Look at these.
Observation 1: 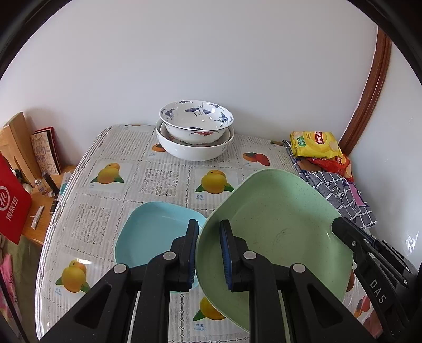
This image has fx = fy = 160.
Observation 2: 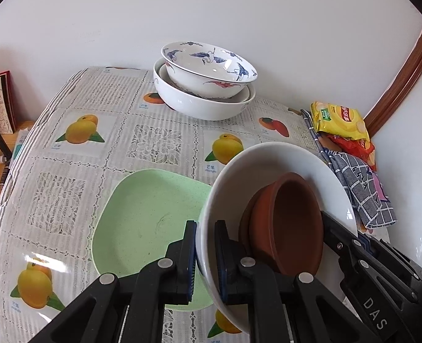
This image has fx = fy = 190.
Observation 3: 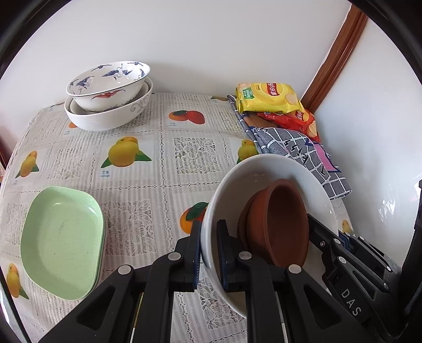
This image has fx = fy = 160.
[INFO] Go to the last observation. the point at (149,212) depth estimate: 8.5 inches
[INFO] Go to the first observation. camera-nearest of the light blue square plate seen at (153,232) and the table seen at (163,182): the light blue square plate
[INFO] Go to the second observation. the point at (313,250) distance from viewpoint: 4.4 inches
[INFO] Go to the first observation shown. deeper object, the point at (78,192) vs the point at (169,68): the point at (169,68)
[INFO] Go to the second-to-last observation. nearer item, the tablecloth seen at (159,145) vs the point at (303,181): the point at (303,181)
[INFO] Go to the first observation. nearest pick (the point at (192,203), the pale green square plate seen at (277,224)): the pale green square plate seen at (277,224)
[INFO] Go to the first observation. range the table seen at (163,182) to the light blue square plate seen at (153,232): 4.7 inches
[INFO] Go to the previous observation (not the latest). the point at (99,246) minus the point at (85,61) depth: -7.4 inches
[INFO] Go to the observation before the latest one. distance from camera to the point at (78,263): 6.1 inches
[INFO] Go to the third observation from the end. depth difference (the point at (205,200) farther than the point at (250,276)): 10.2 inches
